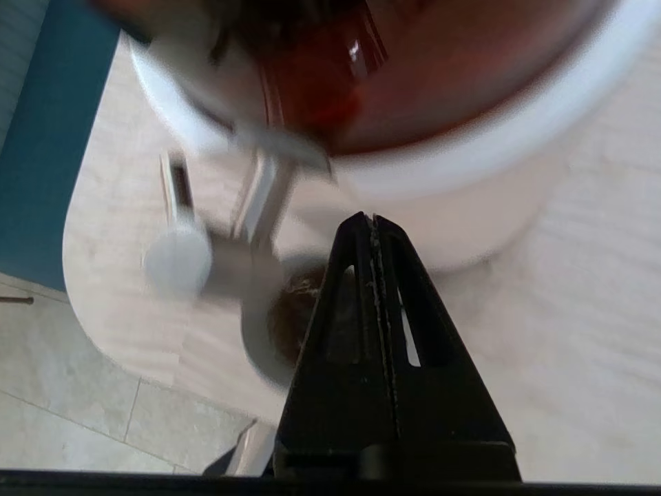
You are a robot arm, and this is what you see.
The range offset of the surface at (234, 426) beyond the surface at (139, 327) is 725 millimetres.
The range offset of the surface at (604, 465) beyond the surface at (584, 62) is 178 millimetres.
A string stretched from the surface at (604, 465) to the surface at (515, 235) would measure 171 millimetres.
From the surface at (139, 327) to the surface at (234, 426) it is 825 millimetres.
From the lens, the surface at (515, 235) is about 342 millimetres away.
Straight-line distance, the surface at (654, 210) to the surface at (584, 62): 248 millimetres.
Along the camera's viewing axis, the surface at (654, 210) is 315 millimetres out.
